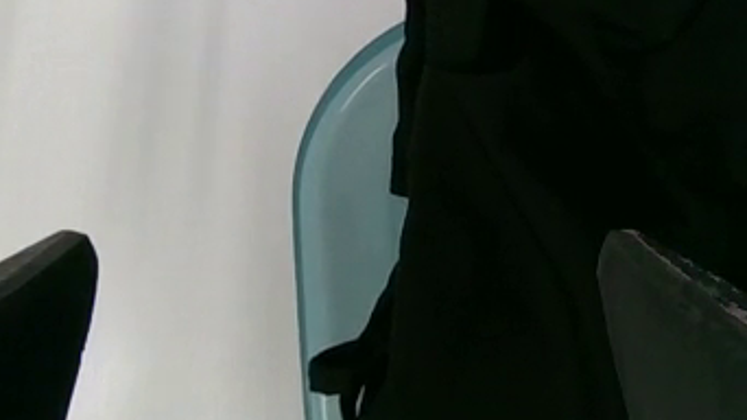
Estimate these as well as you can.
### After a 6 cm push forward along its pointing axis, is the end effector still shy of the teal bin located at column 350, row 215?
Yes

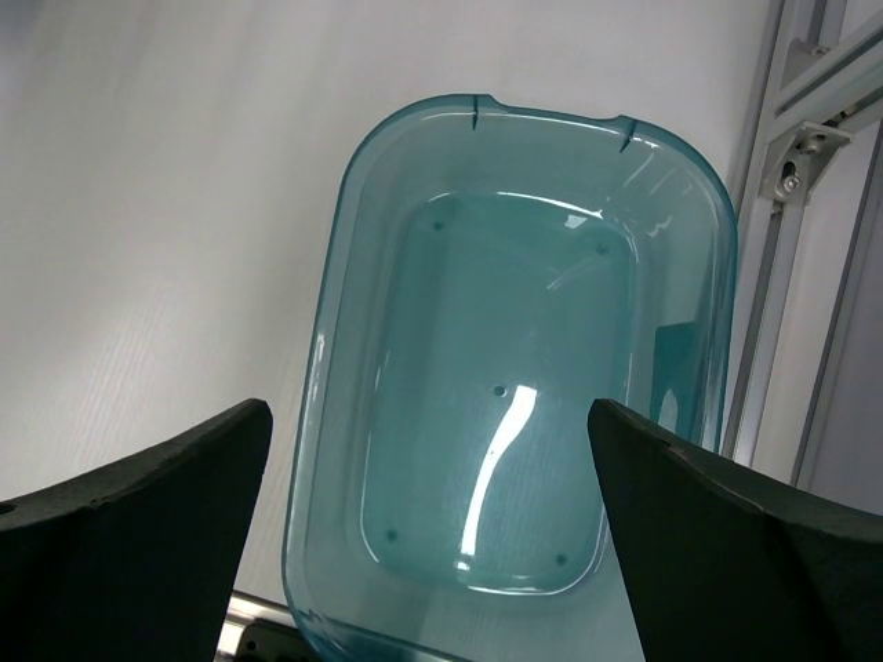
### After a 10 cm push forward along its pointing axis, is the end effector still shy of the teal bin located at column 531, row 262?
Yes

